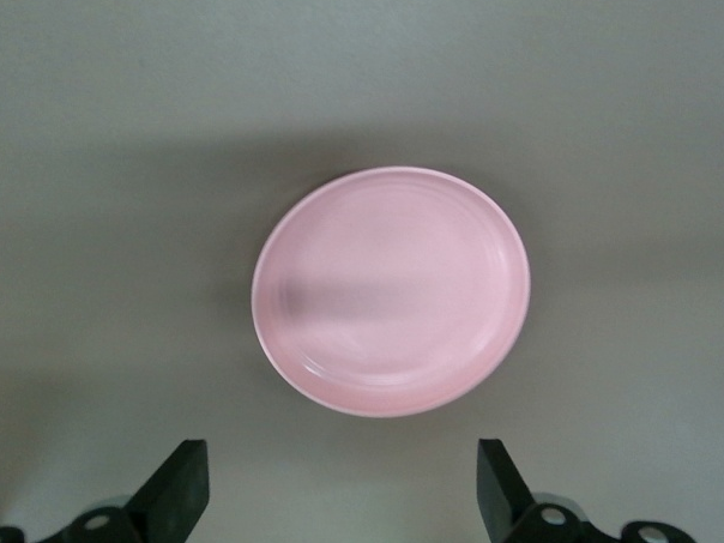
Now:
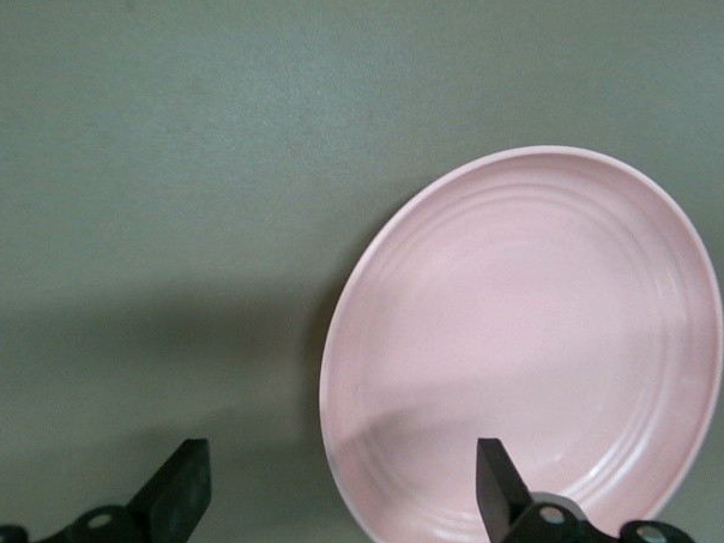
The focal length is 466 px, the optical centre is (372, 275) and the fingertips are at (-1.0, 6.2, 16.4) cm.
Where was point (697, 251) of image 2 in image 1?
[515, 241]
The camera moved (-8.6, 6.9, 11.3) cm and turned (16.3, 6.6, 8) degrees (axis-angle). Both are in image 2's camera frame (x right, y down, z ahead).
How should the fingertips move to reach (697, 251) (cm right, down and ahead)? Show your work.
Same point in image 1: (515, 241)
Lens distortion: small
Corrected for the turn = (515, 241) rotated by (-16.3, -6.6, -8) degrees = (463, 358)
Parallax in x = 463 − 697 = -234 px
Pixels from centre = 463 − 372 = 91 px
Depth = (focal length × move right − pixels from centre × move ahead) / parallax = (466 × (-8.6) − 91 × 11.3) / (-234) = (-4007.6 − 1028.3) / (-234) = -5035.9 / (-234) = 21.5 cm
Right of the camera = (x − centre x) × depth / focal length = (697 − 372) × 21.5 / 466 = 15.0 cm
Down from the camera = (y − centre y) × depth / focal length = (251 − 275) × 21.5 / 466 = -1.1 cm
From the fingertips = (right, down, depth) − fingertips = (15.0, -1.1, 21.5) − (-1.0, 6.2, 16.4) = (16.0, -7.3, 5.1) cm
Is that point where the fingertips would close? no
